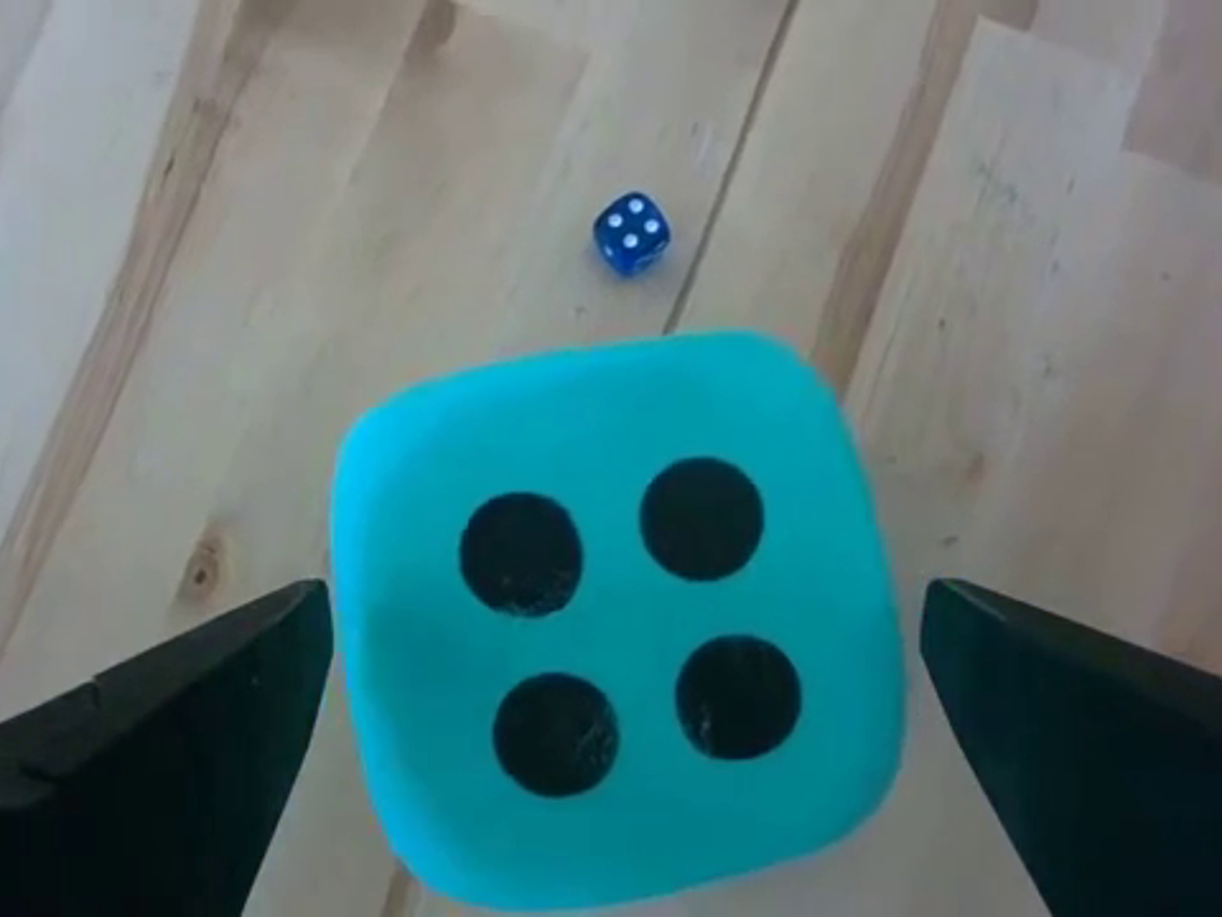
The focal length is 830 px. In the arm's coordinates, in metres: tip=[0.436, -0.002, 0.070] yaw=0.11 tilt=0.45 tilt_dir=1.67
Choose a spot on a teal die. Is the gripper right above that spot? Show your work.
Teal die: pixel (612, 612)
Where the gripper would land: (631, 608)
Error right in the image ≈ -0.002 m
Error up in the image ≈ -0.001 m
Image right, in the arm's axes = (cos(yaw), sin(yaw)) = (cos(0.11), sin(0.11)) = (0.994, 0.110)
Image up, in the arm's axes = (-sin(yaw), cos(yaw)) = (-0.110, 0.994)
Move = error right · image right + error up · image up = -0.002 · (0.994, 0.110) + (-0.001) · (-0.110, 0.994) = (-0.002, -0.001) m
Target = tip + move = (0.436, -0.002) + (-0.002, -0.001) = (0.434, -0.003) m
Distance to move = √((-0.002)² + (-0.001)²) = 0.002 m
Lined up (within 0.02 m)? 0.002 < 0.02, so yes
